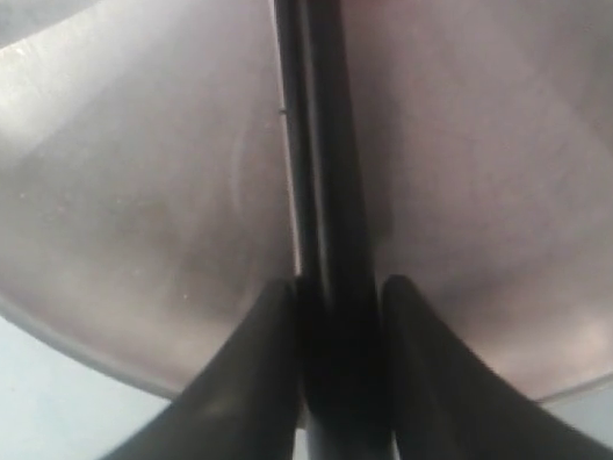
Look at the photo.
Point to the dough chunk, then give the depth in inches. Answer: no dough chunk in view
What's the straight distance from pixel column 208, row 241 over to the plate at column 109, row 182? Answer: approx. 1.1 inches
